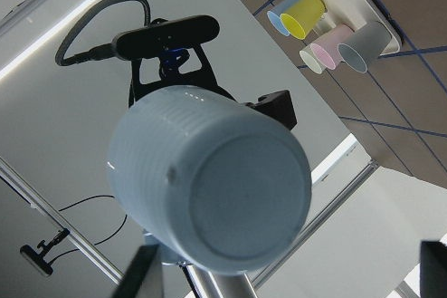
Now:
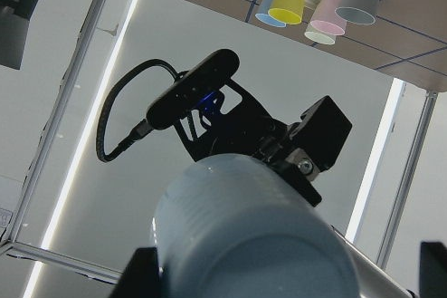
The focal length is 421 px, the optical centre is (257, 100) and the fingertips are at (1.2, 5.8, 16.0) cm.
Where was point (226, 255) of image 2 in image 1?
[224, 144]
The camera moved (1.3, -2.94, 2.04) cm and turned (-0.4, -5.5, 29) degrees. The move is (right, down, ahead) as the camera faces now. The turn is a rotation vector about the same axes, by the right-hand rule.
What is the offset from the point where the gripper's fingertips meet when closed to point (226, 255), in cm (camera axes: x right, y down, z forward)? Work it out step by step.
Same point in image 1: (224, 144)
Lens distortion: small
Corrected for the turn = (224, 144) rotated by (0.4, 5.5, -29) degrees = (287, 142)
Parallax in y = 142 - 255 = -113 px
Pixels from centre = 142 - 100 = 42 px
Depth = (focal length × move down - pixels from centre × move ahead) / parallax = (421 × (-2.94) - 42 × 2.04) / (-113) = (-1237.74 - 85.68) / (-113) = -1323.42 / (-113) = 11.7 cm
Right of the camera = (x - centre x) × depth / focal length = (226 - 257) × 11.7 / 421 = -0.9 cm
Down from the camera = (y - centre y) × depth / focal length = (255 - 100) × 11.7 / 421 = 4.3 cm
From the fingertips = (right, down, depth) - fingertips = (-0.9, 4.3, 11.7) - (1.2, 5.8, 16.0) = (-2.1, -1.5, -4.3) cm
Is that point where the fingertips would close? no
